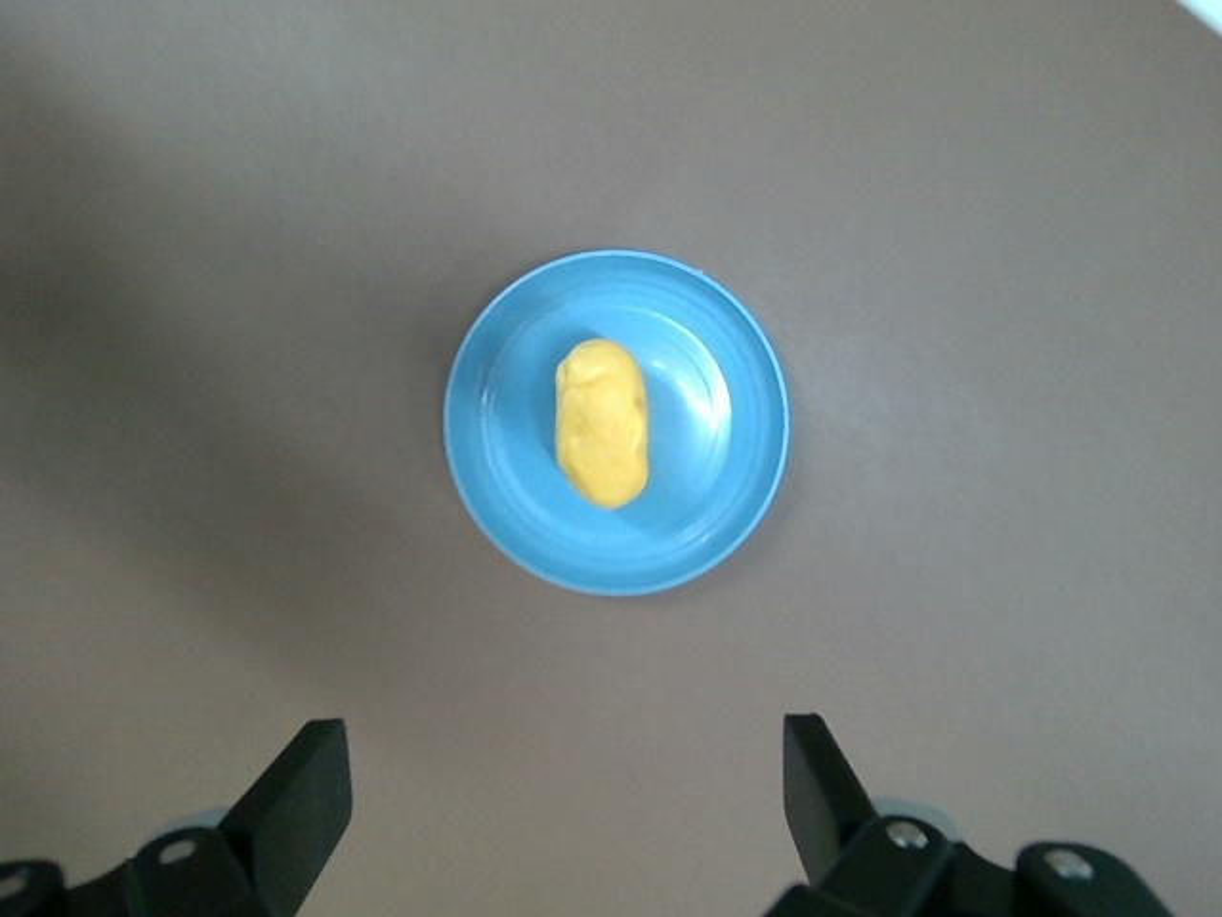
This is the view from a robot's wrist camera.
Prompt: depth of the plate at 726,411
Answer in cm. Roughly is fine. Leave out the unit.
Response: 43

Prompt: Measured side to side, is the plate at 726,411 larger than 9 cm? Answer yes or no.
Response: Yes.

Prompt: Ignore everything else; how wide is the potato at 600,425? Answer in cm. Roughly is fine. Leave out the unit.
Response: 5

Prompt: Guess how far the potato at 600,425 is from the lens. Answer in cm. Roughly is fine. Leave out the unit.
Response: 39

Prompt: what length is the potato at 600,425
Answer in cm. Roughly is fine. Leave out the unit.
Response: 9

